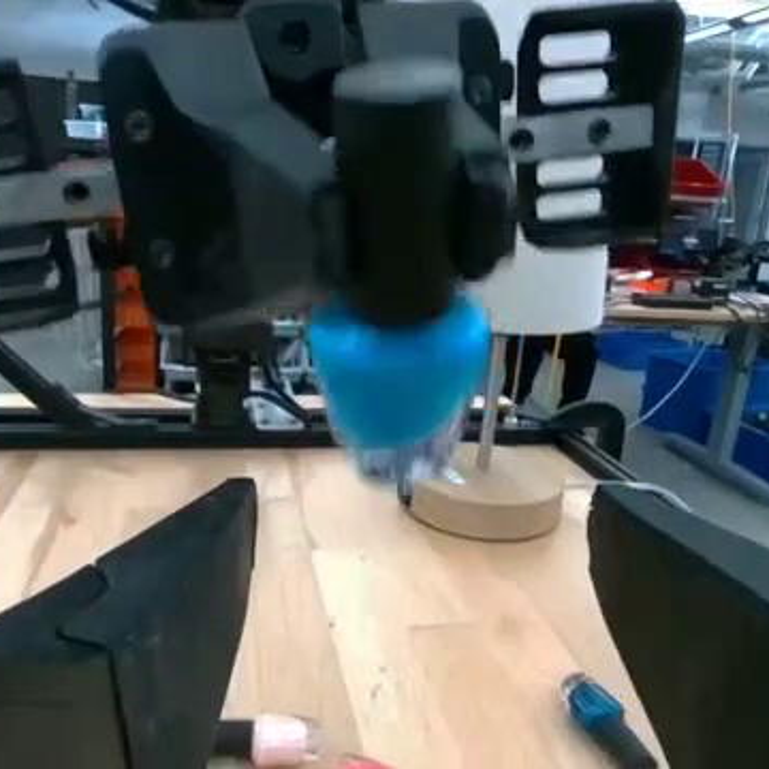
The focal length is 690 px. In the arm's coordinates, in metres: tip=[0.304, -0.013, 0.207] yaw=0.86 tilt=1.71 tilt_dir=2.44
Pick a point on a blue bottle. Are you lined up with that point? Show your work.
Blue bottle: pixel (396, 366)
Spot straight below the gripper: (417, 504)
Offset right in the picture ≈ -0.006 m
Offset up in the picture ≈ -0.012 m, ignoring height (the point only appears above the landing spot because of the viewpoint)
Picture right, in the arm's axes = (cos(yaw), sin(yaw)) = (cos(0.86), sin(0.86)) = (0.652, 0.758)
Picture up, in the arm's axes = (-sin(yaw), cos(yaw)) = (-0.758, 0.652)
Move = offset right * picture right + offset up * picture up = -0.006 * (0.652, 0.758) + (-0.012) * (-0.758, 0.652) = (0.005, -0.012) m
Target = tip + move = (0.304, -0.013) + (0.005, -0.012) = (0.309, -0.025) m
Length of the move = sqrt(0.005^2 + (-0.012)^2) = 0.013 m
Lined up (within 0.02 m)? 0.013 < 0.02, so yes
